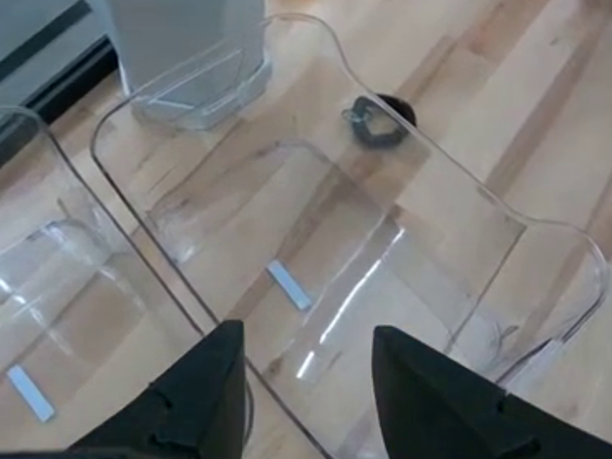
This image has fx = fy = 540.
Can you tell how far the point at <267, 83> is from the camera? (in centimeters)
45.9
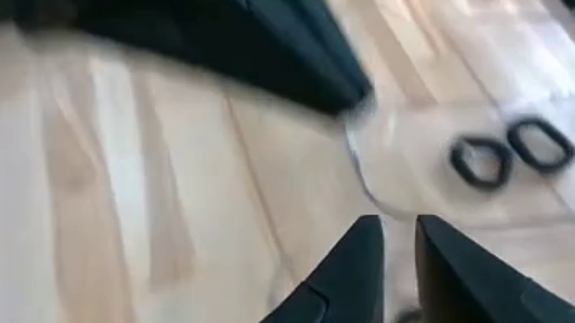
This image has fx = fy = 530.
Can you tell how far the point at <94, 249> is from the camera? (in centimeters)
37.7
